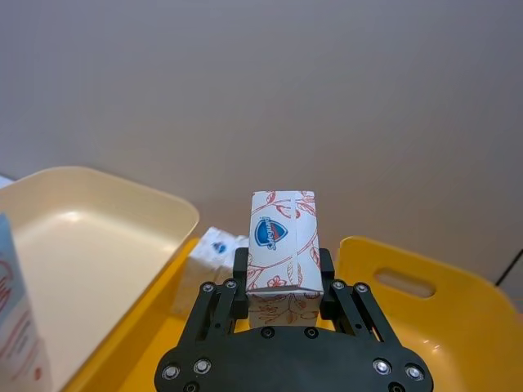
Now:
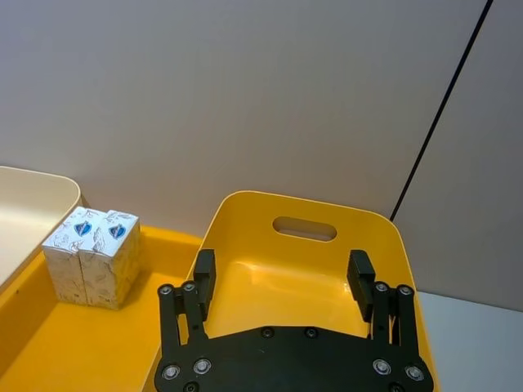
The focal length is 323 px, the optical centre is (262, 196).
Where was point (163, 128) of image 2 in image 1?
[297, 171]
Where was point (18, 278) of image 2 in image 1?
[158, 283]
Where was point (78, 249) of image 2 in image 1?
[219, 265]
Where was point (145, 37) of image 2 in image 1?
[310, 95]
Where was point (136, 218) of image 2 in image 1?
hidden
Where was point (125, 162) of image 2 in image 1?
[247, 196]
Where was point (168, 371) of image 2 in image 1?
on the gripper
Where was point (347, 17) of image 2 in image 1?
[495, 104]
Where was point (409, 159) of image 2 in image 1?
out of view
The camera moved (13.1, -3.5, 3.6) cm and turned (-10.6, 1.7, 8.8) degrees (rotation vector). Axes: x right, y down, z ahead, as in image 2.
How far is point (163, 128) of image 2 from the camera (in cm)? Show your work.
Same point in image 1: (297, 171)
Lens distortion: small
With the camera's turn undone = (297, 171) rotated by (10.6, -1.7, -8.8) degrees = (279, 105)
Shift in x = 279 - 163 = 116 px
Pixels from centre = 279 - 262 = 17 px
Depth = (focal length * move right - pixels from centre * move ahead) / shift = (323 * 13.1 - 17 * 3.6) / 116 = (4231.3 - 61.2) / 116 = 4170.1 / 116 = 35.9 cm
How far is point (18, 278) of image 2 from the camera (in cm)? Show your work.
Same point in image 1: (158, 283)
Lens distortion: small
With the camera's turn undone = (158, 283) rotated by (10.6, -1.7, -8.8) degrees = (161, 237)
Shift in x = 161 - 18 = 143 px
Pixels from centre = 161 - 262 = -101 px
Depth = (focal length * move right - pixels from centre * move ahead) / shift = (323 * 13.1 - (-101) * 3.6) / 143 = (4231.3 - (-363.6)) / 143 = 4594.9 / 143 = 32.1 cm
